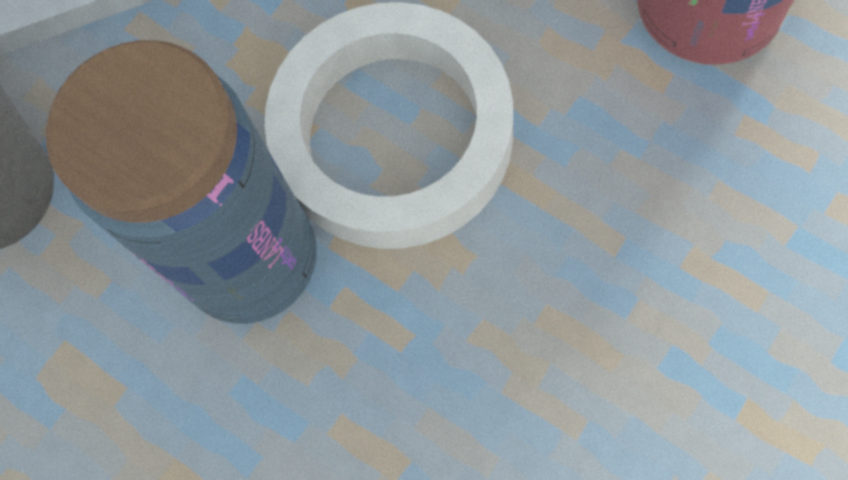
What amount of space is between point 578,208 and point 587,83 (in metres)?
0.06

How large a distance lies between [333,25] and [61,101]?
165 millimetres

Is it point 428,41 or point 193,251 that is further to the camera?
point 428,41

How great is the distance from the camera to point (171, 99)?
1.018 ft

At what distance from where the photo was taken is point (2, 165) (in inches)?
15.93

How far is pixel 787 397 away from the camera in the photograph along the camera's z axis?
0.41 metres

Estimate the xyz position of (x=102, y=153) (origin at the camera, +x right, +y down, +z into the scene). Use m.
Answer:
(-0.096, -0.026, 0.307)

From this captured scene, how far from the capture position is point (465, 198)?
42.4 centimetres

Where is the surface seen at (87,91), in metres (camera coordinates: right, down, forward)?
(-0.102, -0.045, 0.313)

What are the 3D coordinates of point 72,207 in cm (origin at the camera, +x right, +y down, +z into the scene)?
(-15.8, -1.5, 46.3)

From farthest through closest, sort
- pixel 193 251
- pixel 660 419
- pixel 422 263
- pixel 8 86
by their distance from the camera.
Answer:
pixel 8 86 → pixel 422 263 → pixel 660 419 → pixel 193 251

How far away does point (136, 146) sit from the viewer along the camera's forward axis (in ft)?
1.01

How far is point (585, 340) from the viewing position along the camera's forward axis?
1.400 ft

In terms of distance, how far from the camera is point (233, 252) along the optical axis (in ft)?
1.16

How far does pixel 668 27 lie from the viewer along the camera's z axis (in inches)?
17.40

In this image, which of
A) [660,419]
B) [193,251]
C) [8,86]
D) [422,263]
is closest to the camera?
[193,251]

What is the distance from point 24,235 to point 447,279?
0.19m

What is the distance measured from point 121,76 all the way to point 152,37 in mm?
181

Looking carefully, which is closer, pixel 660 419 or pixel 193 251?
pixel 193 251

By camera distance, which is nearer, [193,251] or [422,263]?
[193,251]

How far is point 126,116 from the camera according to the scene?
31.0cm

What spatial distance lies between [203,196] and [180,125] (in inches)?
0.88
